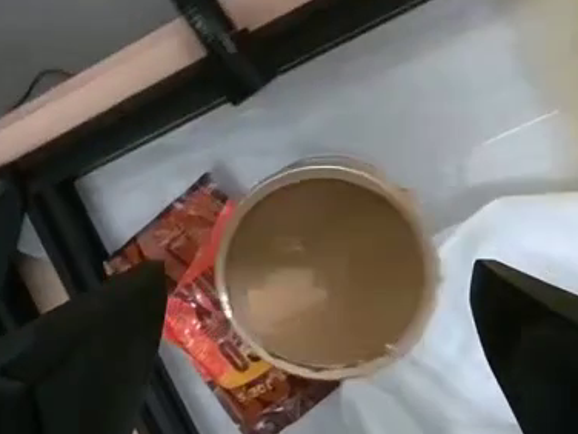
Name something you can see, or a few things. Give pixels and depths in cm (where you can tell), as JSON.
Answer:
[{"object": "foil packet", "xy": [215, 320]}, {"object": "jar", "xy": [323, 270], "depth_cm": 13.4}]

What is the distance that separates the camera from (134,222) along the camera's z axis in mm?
253

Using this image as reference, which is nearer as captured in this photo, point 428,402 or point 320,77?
point 428,402

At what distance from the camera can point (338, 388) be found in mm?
246

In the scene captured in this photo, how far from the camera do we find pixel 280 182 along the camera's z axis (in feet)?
0.425

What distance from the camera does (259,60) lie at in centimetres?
20.2

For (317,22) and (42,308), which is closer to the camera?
(317,22)

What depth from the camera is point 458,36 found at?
0.216 metres

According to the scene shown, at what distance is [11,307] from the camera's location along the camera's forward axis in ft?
0.830

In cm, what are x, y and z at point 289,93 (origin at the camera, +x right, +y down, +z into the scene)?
(0.0, -5.8, 23.1)

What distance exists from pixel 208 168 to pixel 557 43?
16.5 centimetres

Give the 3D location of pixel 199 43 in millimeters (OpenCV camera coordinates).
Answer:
(-41, -78, 222)

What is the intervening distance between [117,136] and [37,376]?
182 millimetres

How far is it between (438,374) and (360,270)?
3.24 inches

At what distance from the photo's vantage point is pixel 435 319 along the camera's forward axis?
192 mm

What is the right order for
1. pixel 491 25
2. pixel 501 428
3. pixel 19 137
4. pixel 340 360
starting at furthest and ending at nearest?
1. pixel 19 137
2. pixel 491 25
3. pixel 501 428
4. pixel 340 360

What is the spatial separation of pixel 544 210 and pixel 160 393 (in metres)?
0.197

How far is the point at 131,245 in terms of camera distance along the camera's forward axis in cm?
23.6
